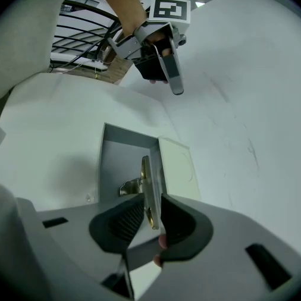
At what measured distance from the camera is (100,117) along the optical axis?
0.671 feet

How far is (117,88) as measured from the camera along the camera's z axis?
283 mm

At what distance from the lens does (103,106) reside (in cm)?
22.0

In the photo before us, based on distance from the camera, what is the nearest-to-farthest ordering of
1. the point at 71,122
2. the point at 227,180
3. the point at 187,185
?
the point at 71,122, the point at 187,185, the point at 227,180

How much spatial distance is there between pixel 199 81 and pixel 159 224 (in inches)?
22.99

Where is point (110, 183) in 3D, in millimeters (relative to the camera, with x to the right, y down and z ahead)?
(-75, 62, 155)

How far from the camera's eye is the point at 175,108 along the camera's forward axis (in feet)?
1.481

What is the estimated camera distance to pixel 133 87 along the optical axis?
0.651m

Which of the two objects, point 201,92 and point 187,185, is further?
point 201,92

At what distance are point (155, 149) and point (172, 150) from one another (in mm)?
44

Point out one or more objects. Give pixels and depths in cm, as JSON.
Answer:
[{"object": "container", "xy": [118, 156], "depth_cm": 18.7}]

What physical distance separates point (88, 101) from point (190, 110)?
0.422 m

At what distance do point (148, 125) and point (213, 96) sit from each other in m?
0.325

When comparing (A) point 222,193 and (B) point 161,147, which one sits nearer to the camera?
(B) point 161,147

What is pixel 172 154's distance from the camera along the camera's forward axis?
218mm

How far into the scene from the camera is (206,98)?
33.8cm

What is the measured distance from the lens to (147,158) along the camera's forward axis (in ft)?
0.773

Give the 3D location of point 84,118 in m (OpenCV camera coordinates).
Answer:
(-0.152, -0.074, 0.176)
